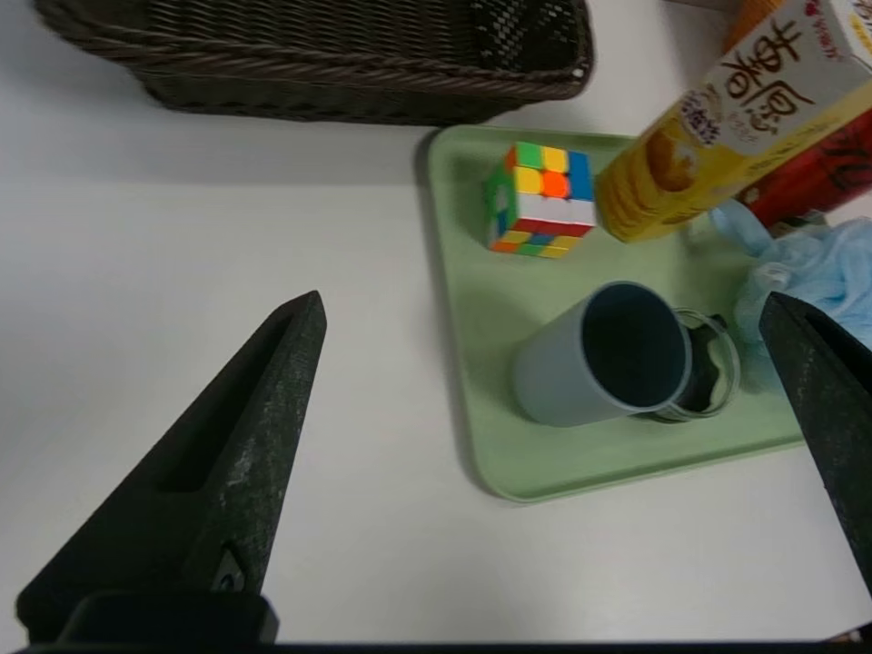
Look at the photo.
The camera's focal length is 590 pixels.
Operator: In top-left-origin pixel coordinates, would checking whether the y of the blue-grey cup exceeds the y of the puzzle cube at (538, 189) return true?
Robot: yes
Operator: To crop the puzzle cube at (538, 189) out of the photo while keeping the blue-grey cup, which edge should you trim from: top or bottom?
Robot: top
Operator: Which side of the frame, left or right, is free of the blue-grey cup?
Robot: left
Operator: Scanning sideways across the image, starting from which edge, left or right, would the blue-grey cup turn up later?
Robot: left
